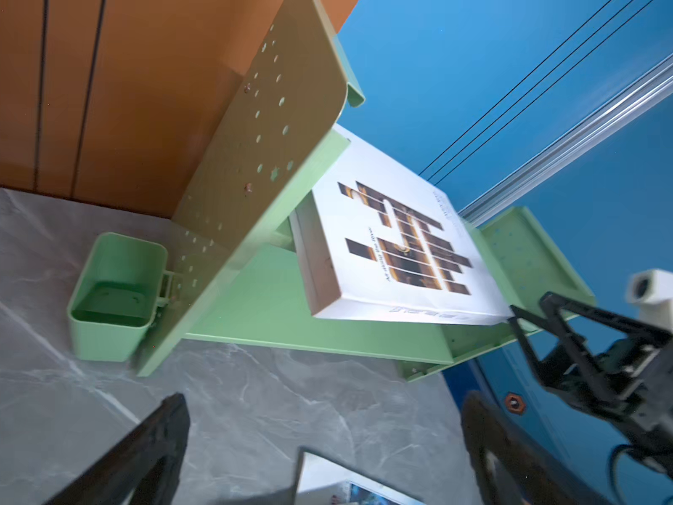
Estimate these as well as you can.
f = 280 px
Is the camera more than 30 centimetres away from the surface at (595, 207)?
A: No
B: Yes

B: Yes

How much farther than the surface at (56, 397) is the small green cup seen at (117, 297) from the camera?
A: 4 centimetres
B: 2 centimetres
C: 11 centimetres
D: 6 centimetres

D: 6 centimetres

Measure how much further back the surface at (499, 207) is relative to the surface at (363, 435).
A: 26 centimetres
B: 43 centimetres

A: 26 centimetres

ok so the surface at (614, 38) and the surface at (552, 232), which one is further away from the camera in this shot
A: the surface at (552, 232)
B: the surface at (614, 38)

A: the surface at (552, 232)

How far apart, point to point, are the surface at (56, 397) and the small green cup seen at (117, 297)?
A: 16 centimetres
B: 7 centimetres
C: 10 centimetres
D: 4 centimetres

C: 10 centimetres

I'm wondering how far the surface at (393, 193) is from the surface at (595, 207).
A: 29 centimetres
B: 61 centimetres

B: 61 centimetres

Please give distance of the surface at (499, 207) from the surface at (614, 38).
A: 17 centimetres
B: 71 centimetres
C: 35 centimetres

C: 35 centimetres

